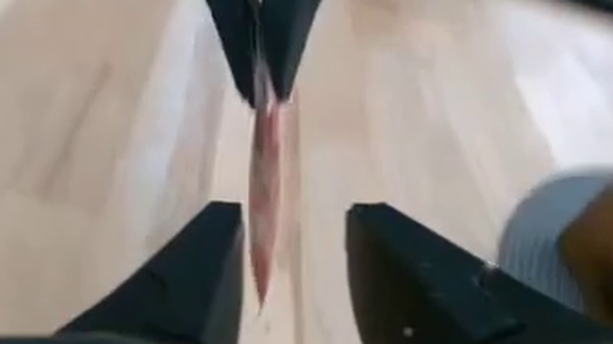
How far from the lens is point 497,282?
3.05 inches

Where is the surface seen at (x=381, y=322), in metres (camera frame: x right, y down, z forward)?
(0.010, 0.021, 0.089)

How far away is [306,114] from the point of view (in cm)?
36.9

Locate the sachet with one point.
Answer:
[264, 175]

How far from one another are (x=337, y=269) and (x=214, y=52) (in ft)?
0.552

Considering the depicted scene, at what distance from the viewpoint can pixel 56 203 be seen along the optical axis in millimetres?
255

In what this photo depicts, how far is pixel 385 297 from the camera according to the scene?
8.6cm

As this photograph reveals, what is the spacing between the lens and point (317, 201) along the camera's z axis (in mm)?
319

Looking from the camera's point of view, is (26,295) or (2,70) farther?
(2,70)

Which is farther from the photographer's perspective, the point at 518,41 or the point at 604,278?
the point at 518,41

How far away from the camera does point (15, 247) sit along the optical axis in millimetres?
233

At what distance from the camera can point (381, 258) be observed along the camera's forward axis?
0.087 meters

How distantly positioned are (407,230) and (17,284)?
0.184 meters

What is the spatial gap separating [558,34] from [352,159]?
359 millimetres

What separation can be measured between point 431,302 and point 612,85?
556 millimetres

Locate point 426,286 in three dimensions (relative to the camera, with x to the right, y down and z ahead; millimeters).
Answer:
(14, 13, 74)

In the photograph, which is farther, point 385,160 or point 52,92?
point 385,160

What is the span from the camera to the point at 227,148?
322 mm
